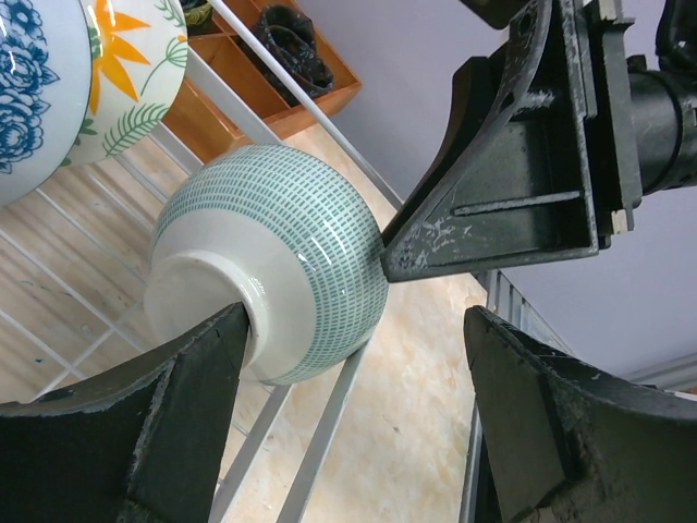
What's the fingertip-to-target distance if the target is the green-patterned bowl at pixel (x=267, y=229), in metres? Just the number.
0.045

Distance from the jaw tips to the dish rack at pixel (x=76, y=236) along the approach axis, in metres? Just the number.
0.088

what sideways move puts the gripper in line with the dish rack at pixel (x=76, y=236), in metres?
left: 0.165

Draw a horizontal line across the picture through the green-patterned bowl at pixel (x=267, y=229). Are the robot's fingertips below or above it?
below

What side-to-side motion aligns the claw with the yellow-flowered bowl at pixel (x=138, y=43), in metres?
left: 0.096

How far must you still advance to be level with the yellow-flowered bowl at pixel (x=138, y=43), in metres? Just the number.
0.109

